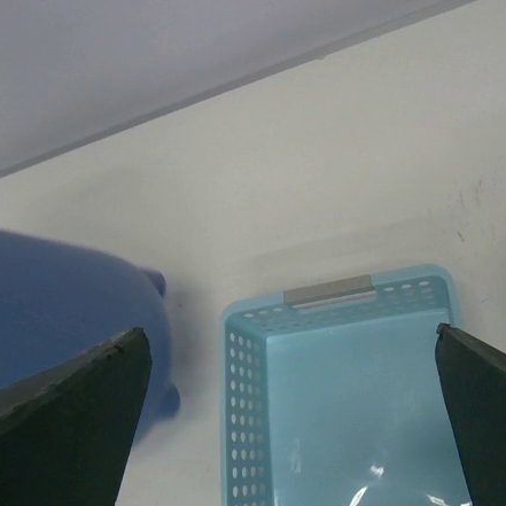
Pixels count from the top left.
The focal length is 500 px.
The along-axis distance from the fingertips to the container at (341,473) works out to 0.072 metres.
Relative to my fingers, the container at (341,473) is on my right.
